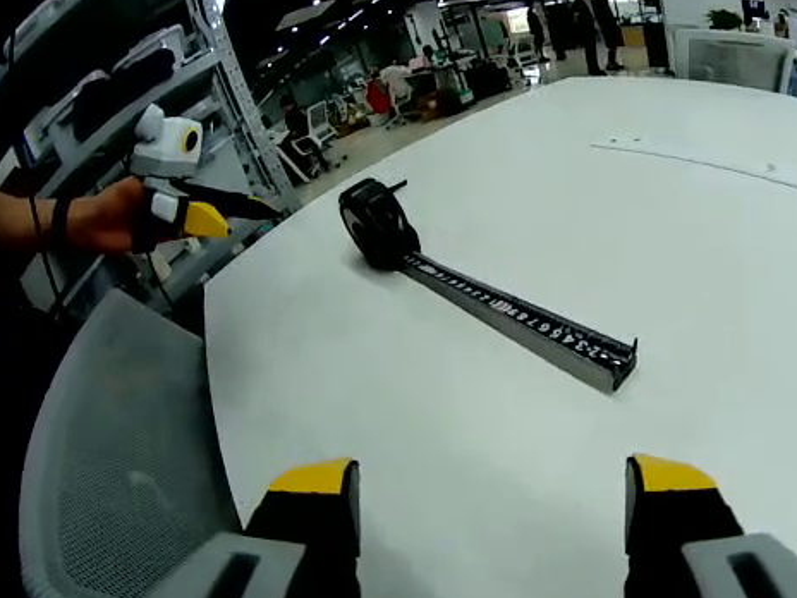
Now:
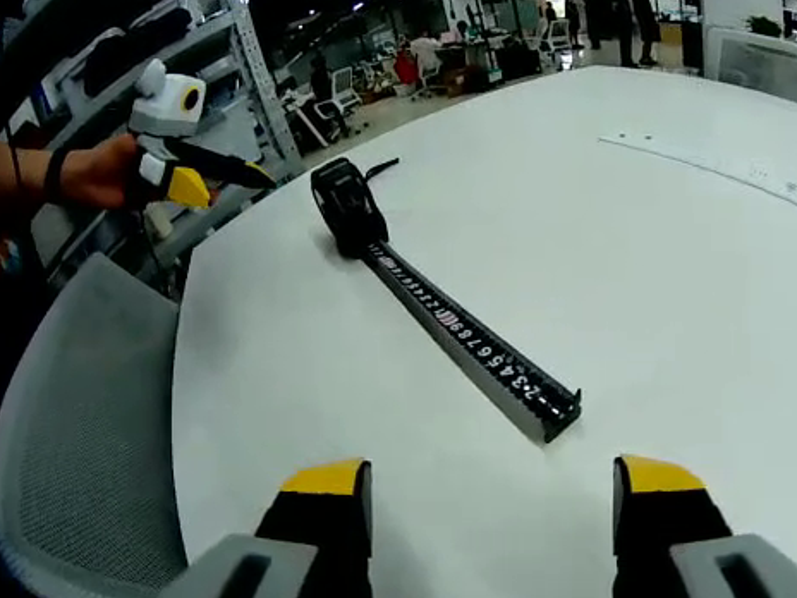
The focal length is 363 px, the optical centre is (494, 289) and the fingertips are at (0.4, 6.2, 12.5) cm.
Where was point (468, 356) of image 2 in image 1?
[531, 334]
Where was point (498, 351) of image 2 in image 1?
[556, 325]
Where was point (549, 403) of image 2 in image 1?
[611, 356]
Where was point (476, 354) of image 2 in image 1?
[539, 332]
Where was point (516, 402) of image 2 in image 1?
[583, 361]
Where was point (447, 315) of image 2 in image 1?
[502, 305]
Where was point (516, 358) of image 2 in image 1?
[572, 327]
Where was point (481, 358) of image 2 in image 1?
[544, 333]
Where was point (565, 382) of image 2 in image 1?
[621, 339]
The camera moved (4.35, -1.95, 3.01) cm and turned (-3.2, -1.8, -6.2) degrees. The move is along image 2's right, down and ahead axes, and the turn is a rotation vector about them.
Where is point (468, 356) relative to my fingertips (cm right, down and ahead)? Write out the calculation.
Same point in image 1: (531, 334)
Lens distortion: small
With the camera's turn undone = (531, 334) rotated by (3.2, 1.8, 6.2) degrees = (538, 318)
Disparity in x = 538 - 468 = 70 px
Pixels from centre = 538 - 494 = 44 px
Depth = (focal length × move right - pixels from centre × move ahead) / disparity = (363 × 4.35 - 44 × 3.01) / 70 = (1579.05 - 132.44) / 70 = 1446.61 / 70 = 20.7 cm
Right of the camera = (x - centre x) × depth / focal length = (468 - 494) × 20.7 / 363 = -1.5 cm
Down from the camera = (y - centre y) × depth / focal length = (356 - 289) × 20.7 / 363 = 3.8 cm
From the fingertips = (right, down, depth) - fingertips = (-1.5, 3.8, 20.7) - (0.4, 6.2, 12.5) = (-1.9, -2.4, 8.2) cm
Would closing now pinch that exact spot? no
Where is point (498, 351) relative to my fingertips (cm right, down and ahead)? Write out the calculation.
Same point in image 1: (556, 325)
Lens distortion: small
With the camera's turn undone = (556, 325) rotated by (3.2, 1.8, 6.2) degrees = (564, 312)
Disparity in x = 564 - 498 = 66 px
Pixels from centre = 564 - 494 = 70 px
Depth = (focal length × move right - pixels from centre × move ahead) / disparity = (363 × 4.35 - 70 × 3.01) / 66 = (1579.05 - 210.7) / 66 = 1368.35 / 66 = 20.7 cm
Right of the camera = (x - centre x) × depth / focal length = (498 - 494) × 20.7 / 363 = 0.2 cm
Down from the camera = (y - centre y) × depth / focal length = (351 - 289) × 20.7 / 363 = 3.5 cm
From the fingertips = (right, down, depth) - fingertips = (0.2, 3.5, 20.7) - (0.4, 6.2, 12.5) = (-0.2, -2.7, 8.2) cm
Would closing now pinch that exact spot? no
